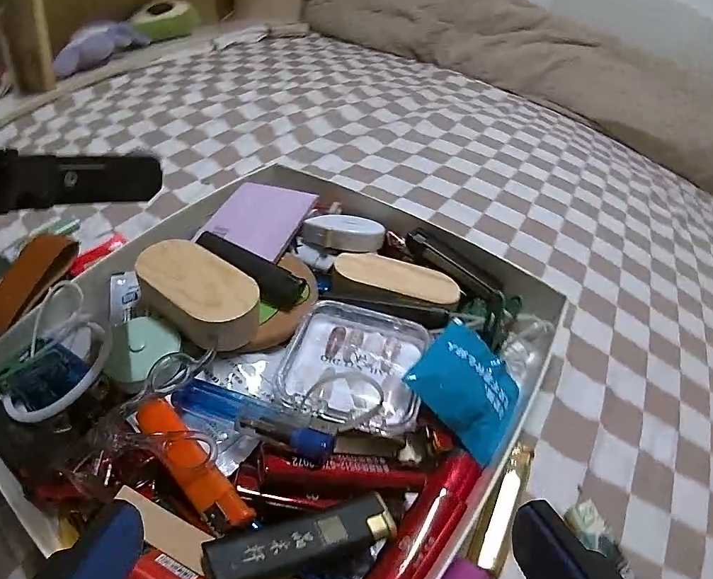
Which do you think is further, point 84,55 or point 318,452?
point 84,55

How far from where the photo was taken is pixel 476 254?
0.310m

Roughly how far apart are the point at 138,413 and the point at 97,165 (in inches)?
4.64

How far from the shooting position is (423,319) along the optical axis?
260 millimetres

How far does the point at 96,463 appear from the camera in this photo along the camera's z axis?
163 millimetres

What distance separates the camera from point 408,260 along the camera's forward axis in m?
0.320

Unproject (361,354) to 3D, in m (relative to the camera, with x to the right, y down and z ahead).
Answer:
(0.003, 0.035, 0.235)

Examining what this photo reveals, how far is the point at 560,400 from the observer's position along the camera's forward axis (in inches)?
10.53

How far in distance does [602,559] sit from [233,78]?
2.647 feet

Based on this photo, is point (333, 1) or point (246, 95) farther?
point (333, 1)

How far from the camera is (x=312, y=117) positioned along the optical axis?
1.942 ft

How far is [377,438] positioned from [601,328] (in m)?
0.239

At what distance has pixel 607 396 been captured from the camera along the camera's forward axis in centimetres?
27.6

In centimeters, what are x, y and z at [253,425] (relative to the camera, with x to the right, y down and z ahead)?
(-4.6, 6.0, 18.6)

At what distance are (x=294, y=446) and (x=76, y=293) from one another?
0.185 meters

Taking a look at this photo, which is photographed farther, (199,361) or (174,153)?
(174,153)

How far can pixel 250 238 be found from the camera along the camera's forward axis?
292mm
